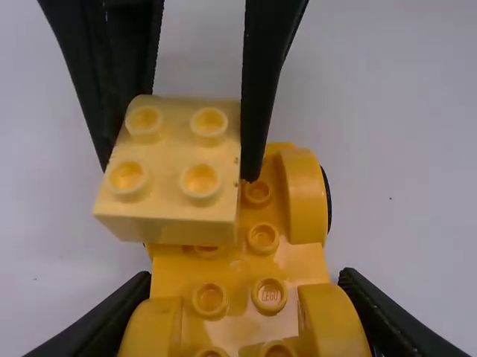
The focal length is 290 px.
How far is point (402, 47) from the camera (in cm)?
17.2
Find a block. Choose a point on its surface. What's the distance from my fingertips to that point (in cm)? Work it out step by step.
Where the fingertips would meet: pixel (246, 286), depth ≈ 9.5 cm
Block: pixel (169, 187), depth ≈ 6.9 cm
Ahead = object depth − fingertip depth = 6.9 − 9.5 = -2.6 cm
Right of the fingertips ≈ -1.8 cm
Down from the fingertips ≈ -3.3 cm
Total distance = √(ahead² + right² + down²) = √((-2.6)² + (-1.8)² + (-3.3)²) = 4.6 cm
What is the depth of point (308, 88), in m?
0.15
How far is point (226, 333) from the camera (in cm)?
7.3
